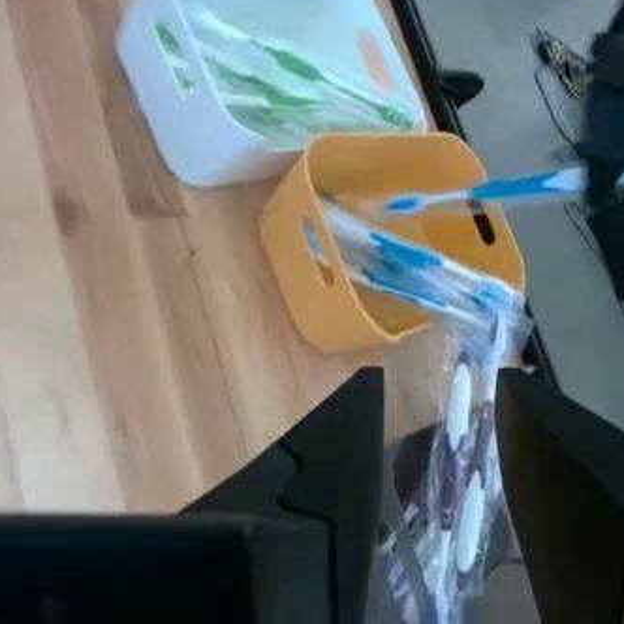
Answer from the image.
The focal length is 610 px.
How far does the camera sit from the white bin at pixel [294, 0]? A rough figure will do. about 0.47 meters
For the white bin at pixel [294, 0], what's the left/right correction for the gripper? A rough figure will do. 0.08 meters left
Is the white bin at pixel [294, 0] higher or lower than the gripper's aim point in the wrist camera, and by what distance? A rough figure will do. 0.10 meters up
